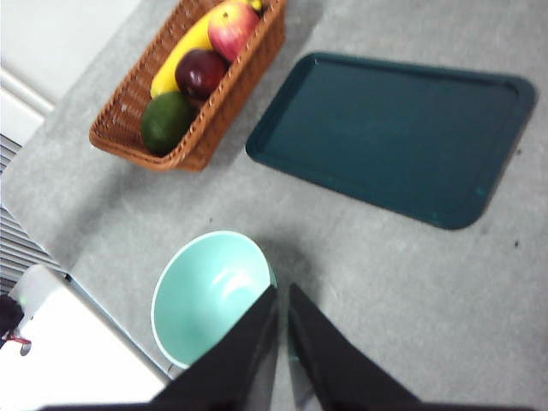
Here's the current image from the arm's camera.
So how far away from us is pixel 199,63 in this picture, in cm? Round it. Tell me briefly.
About 48cm.
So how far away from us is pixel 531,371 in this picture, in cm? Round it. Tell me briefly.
About 26cm.
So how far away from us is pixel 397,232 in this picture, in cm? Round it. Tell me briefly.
About 35cm.
